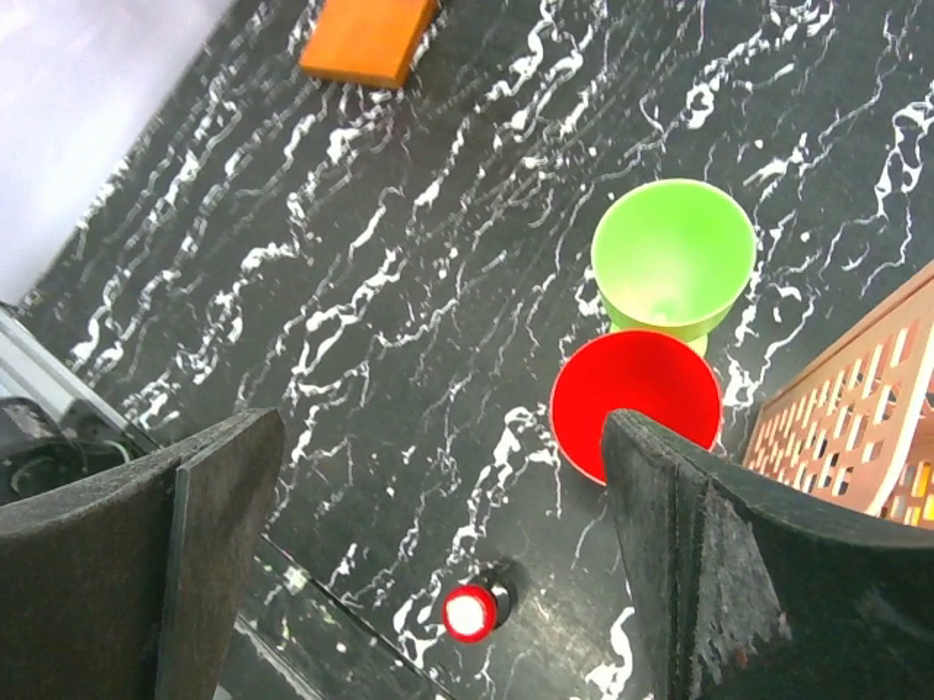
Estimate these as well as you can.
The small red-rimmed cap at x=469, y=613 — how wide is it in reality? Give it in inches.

Around 1.4 inches across.

